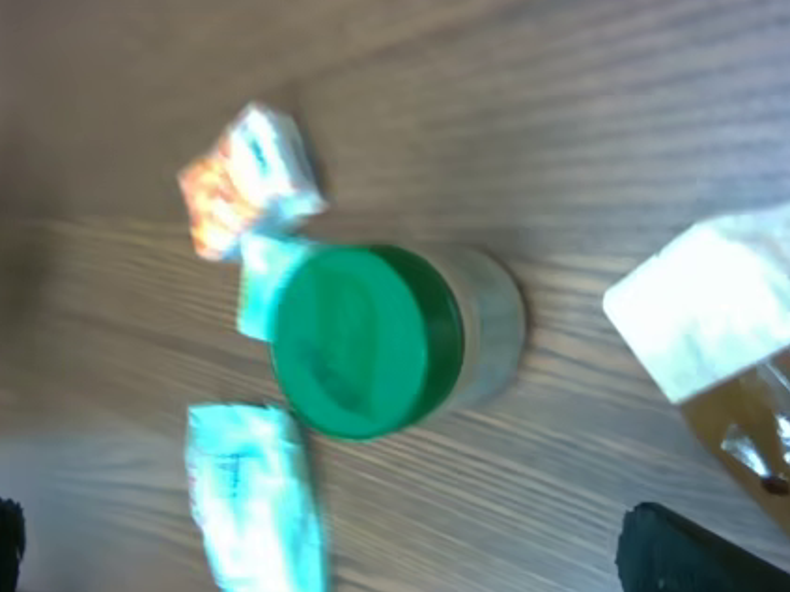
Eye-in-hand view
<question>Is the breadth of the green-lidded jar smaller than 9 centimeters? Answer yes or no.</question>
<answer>yes</answer>
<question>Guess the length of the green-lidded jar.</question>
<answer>about 9.3 centimeters</answer>
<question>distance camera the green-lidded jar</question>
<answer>about 19.1 centimeters</answer>
